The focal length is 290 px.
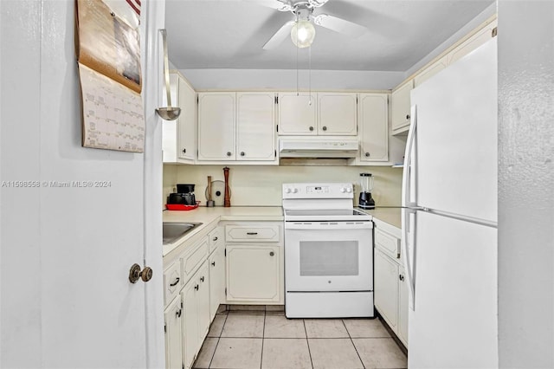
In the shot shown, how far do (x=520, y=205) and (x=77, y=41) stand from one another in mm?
810

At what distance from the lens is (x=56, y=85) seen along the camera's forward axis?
0.51 metres

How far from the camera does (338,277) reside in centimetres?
249

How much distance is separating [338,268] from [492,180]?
1768mm

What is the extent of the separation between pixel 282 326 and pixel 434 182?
1782 mm

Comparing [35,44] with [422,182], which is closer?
[35,44]

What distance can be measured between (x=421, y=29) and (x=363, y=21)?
0.52 metres

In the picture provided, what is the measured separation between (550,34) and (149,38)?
894 mm

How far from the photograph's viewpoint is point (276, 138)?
2.98 m

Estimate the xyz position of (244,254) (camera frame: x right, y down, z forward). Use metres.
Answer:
(-0.30, 0.63, 2.63)

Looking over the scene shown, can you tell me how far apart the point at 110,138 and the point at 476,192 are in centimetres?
110

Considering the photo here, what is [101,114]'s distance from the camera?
0.61 metres

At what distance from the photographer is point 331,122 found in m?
2.99

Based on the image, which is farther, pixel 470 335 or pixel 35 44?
pixel 470 335

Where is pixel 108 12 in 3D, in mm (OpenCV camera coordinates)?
(-375, -382, 644)

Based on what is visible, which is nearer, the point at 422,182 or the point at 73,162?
the point at 73,162

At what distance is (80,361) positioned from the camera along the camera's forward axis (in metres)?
0.56

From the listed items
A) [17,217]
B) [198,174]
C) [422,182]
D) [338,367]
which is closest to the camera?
[17,217]

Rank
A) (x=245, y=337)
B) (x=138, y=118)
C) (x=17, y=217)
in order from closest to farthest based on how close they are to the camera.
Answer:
(x=17, y=217)
(x=138, y=118)
(x=245, y=337)

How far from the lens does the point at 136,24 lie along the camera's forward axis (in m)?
0.76

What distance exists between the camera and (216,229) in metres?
2.49

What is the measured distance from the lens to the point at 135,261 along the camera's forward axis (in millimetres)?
765

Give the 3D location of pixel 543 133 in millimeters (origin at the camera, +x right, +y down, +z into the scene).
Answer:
(345, -66, 375)
